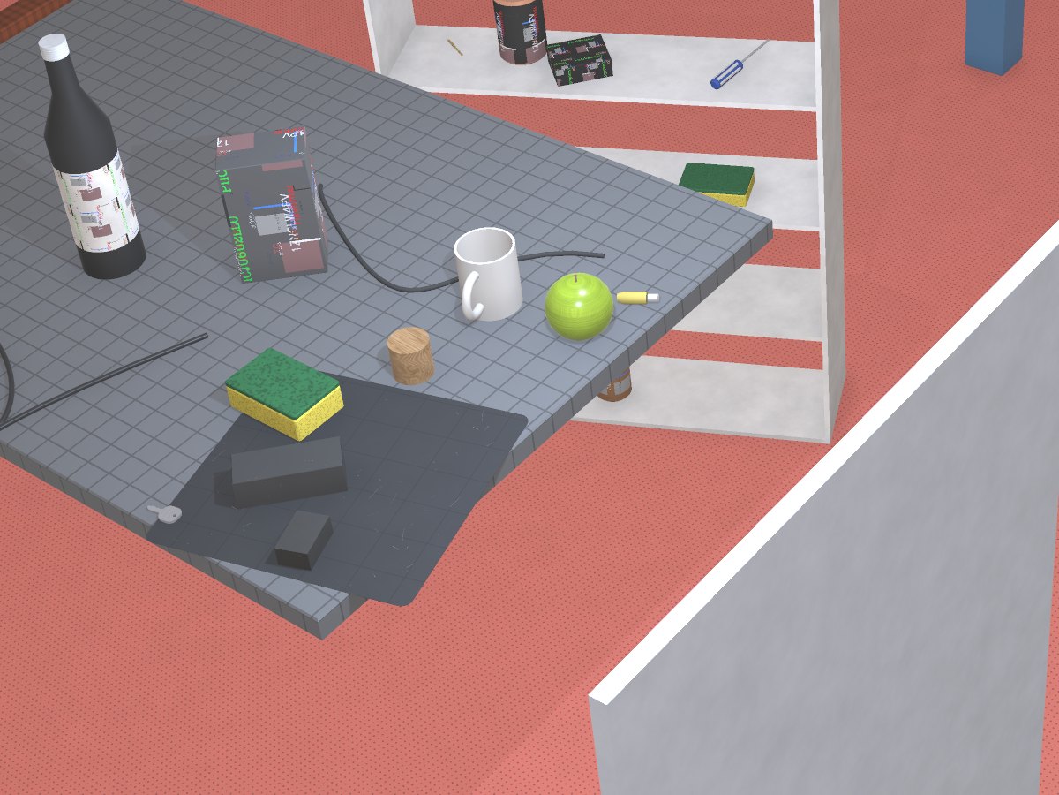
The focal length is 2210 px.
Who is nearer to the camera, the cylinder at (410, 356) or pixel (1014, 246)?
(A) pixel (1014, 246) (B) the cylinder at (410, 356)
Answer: B
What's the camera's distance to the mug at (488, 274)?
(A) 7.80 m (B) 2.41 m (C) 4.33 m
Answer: B
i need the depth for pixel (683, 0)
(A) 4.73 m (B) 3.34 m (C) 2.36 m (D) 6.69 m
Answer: A
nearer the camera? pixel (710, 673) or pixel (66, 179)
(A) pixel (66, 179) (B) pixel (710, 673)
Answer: B
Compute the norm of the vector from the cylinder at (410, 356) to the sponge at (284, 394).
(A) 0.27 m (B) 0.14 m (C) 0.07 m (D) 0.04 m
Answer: B
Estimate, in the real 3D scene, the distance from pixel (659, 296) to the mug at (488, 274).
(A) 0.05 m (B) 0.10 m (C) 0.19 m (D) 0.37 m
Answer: C
